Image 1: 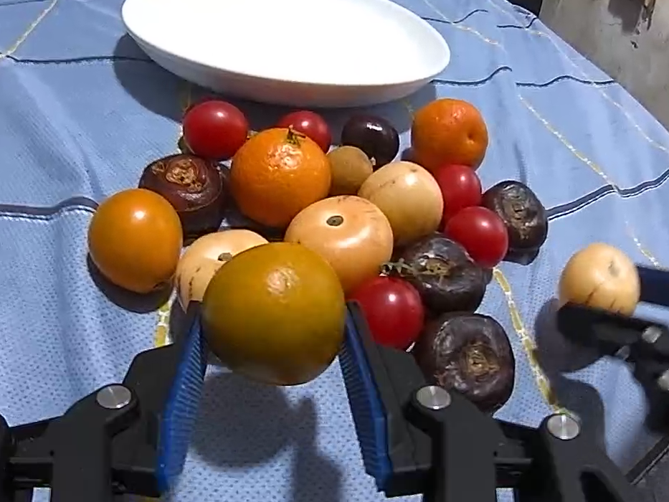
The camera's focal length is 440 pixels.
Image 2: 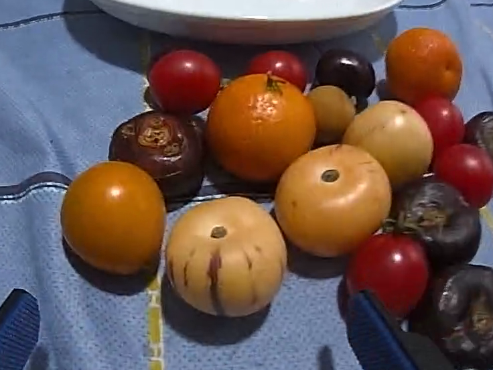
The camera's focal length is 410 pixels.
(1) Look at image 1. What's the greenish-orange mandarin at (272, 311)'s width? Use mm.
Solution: 33 millimetres
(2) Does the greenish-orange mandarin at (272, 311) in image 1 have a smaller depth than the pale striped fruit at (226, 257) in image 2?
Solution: yes
